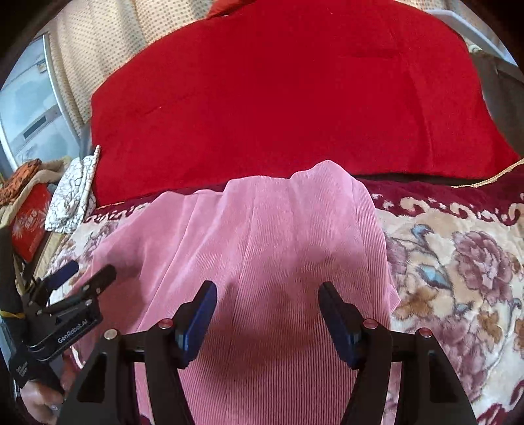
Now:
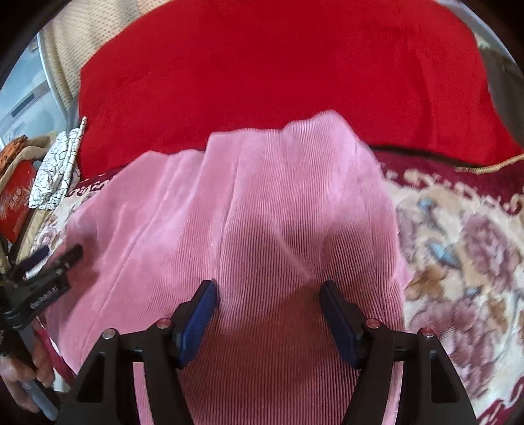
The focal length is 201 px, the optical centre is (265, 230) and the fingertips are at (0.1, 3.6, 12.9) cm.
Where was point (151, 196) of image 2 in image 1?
[173, 233]
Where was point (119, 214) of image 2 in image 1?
[144, 249]
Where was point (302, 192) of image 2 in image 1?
[307, 234]
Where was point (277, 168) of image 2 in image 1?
[286, 212]
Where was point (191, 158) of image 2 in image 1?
[207, 199]
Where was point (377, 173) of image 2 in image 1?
[372, 209]
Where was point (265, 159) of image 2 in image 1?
[276, 204]
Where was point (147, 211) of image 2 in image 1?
[171, 247]
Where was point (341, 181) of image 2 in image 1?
[340, 222]
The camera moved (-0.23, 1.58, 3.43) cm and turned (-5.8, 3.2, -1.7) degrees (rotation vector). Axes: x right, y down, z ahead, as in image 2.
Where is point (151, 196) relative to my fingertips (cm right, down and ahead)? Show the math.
Match in image 1: (173, 233)
Lens distortion: too large to triangulate
Depth by eye ≈ 18.4 cm
Right of the camera ≈ -12.0 cm
Down from the camera ≈ -3.5 cm
From the fingertips = (right, down, depth) - fingertips = (-12.0, -3.5, 18.4) - (0.1, 3.6, 12.9) = (-12.1, -7.1, 5.5) cm
If I closed now, would that point be between the fingertips? no
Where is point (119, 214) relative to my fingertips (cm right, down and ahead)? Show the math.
Match in image 1: (144, 249)
Lens distortion: too large to triangulate
Depth by eye ≈ 17.2 cm
Right of the camera ≈ -15.6 cm
Down from the camera ≈ -1.7 cm
From the fingertips = (right, down, depth) - fingertips = (-15.6, -1.7, 17.2) - (0.1, 3.6, 12.9) = (-15.7, -5.3, 4.3) cm
If I closed now, would that point be between the fingertips? no
